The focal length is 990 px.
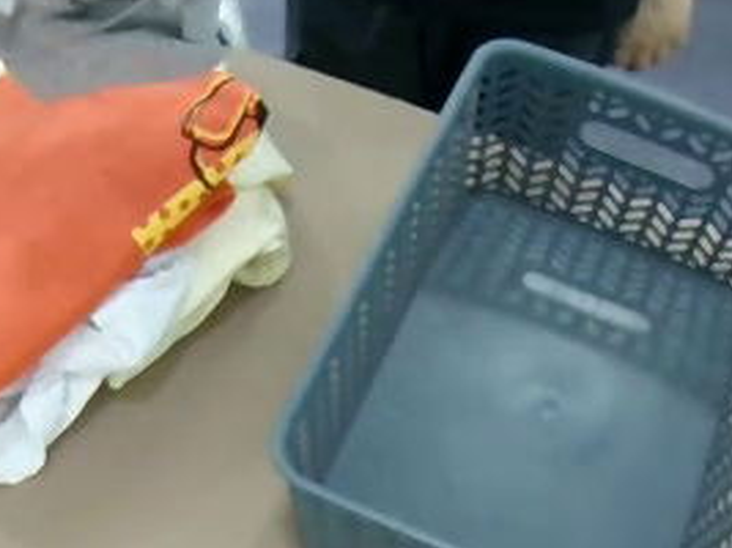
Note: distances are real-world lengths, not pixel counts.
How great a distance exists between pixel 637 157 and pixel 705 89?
1.590 meters

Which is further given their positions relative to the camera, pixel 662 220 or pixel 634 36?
pixel 634 36

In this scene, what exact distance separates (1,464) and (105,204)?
15.4cm

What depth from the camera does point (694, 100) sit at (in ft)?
6.598

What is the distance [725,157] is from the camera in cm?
55.9

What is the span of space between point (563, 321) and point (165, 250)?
0.805 ft

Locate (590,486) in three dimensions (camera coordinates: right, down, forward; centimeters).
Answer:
(12.8, 11.8, 54.7)

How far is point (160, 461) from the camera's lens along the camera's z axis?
0.544m

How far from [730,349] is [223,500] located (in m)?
0.328

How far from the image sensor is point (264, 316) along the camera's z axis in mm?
601

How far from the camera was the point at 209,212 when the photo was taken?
540 millimetres

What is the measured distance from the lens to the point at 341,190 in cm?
66.1

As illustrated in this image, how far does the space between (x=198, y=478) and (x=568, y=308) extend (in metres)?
0.249

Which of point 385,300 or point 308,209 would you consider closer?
point 385,300

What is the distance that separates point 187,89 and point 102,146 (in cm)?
5.6

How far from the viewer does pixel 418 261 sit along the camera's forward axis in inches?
22.92

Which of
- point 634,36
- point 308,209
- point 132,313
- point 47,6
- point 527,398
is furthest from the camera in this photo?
point 634,36

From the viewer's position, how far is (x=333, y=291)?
61.5 centimetres

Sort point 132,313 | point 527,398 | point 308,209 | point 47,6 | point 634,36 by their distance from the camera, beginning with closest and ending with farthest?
point 47,6 → point 132,313 → point 527,398 → point 308,209 → point 634,36

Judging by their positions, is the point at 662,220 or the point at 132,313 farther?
the point at 662,220

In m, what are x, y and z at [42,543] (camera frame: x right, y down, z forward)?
(-0.178, 0.144, 0.512)

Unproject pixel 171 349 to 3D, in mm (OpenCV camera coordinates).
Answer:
(-116, 43, 586)

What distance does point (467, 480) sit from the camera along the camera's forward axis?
544 mm
